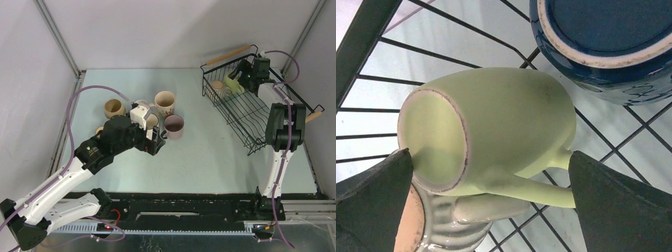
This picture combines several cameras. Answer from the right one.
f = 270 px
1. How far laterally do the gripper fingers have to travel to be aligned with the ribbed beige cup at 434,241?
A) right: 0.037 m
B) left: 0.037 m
B) left: 0.037 m
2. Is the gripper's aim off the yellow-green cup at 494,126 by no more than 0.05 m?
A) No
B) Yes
B) Yes
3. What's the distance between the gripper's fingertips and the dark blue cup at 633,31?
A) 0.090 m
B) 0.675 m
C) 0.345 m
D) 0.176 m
A) 0.090 m
